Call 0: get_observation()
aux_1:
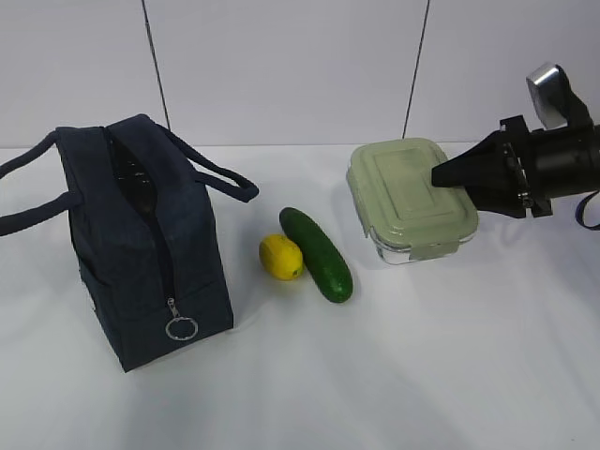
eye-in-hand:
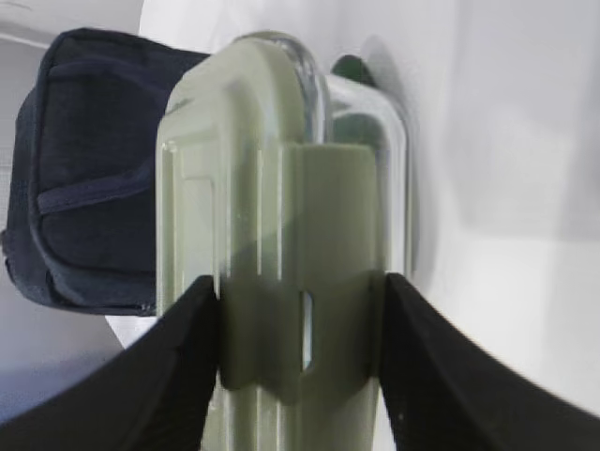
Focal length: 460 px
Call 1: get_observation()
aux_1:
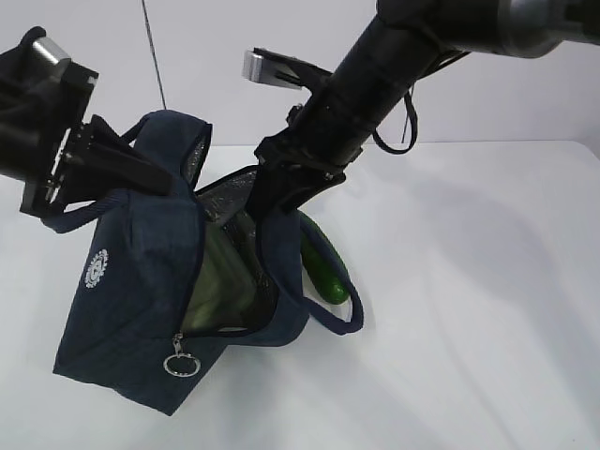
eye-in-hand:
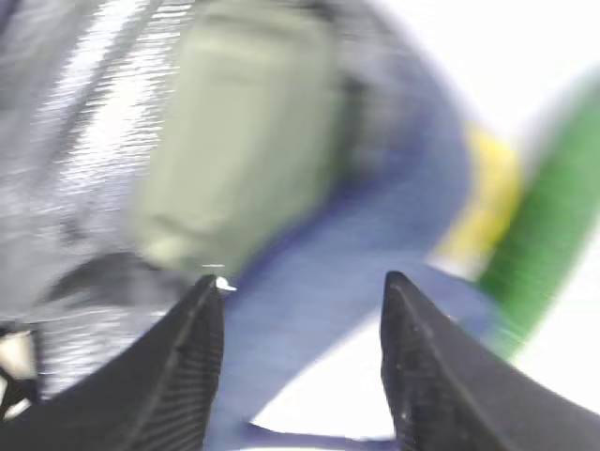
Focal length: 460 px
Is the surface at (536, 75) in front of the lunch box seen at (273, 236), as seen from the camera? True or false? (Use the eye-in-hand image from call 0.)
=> false
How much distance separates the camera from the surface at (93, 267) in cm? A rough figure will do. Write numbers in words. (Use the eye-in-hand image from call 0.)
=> thirty-two centimetres
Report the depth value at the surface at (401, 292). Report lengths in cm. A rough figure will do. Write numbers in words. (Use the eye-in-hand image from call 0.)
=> ten centimetres
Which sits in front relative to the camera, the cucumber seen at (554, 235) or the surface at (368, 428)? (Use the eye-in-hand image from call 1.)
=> the cucumber seen at (554, 235)
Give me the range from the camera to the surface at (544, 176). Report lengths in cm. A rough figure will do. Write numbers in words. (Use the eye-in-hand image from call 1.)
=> twenty-two centimetres
